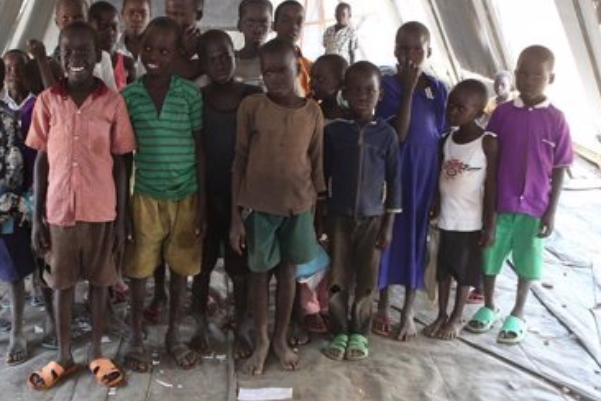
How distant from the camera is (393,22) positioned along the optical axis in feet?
33.2

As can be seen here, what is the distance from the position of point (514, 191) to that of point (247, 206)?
4.04 feet

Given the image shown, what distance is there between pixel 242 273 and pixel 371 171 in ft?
2.32

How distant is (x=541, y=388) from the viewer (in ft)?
9.91

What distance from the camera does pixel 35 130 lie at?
2521 millimetres

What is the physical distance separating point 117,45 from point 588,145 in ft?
14.5

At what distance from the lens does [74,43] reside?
240 cm

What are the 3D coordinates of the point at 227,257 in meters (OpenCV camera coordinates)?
(-0.32, 0.24, 2.96)

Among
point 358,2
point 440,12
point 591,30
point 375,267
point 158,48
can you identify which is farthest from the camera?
point 358,2

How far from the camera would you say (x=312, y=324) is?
3.36 m

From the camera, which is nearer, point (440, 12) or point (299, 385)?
point (299, 385)

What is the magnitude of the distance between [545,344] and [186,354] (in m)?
1.63

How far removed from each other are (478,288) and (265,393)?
4.33ft

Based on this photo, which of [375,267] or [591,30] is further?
[591,30]

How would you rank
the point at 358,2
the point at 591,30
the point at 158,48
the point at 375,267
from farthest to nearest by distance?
1. the point at 358,2
2. the point at 591,30
3. the point at 375,267
4. the point at 158,48

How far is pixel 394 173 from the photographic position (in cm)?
290

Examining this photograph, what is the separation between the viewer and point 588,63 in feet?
16.8

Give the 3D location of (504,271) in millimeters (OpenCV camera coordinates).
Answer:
(1150, 396, 4228)

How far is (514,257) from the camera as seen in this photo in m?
3.35

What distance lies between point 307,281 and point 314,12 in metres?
7.28

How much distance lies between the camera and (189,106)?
2665 mm

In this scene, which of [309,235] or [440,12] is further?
[440,12]

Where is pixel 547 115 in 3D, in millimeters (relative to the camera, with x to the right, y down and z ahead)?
(1052, -373, 3145)
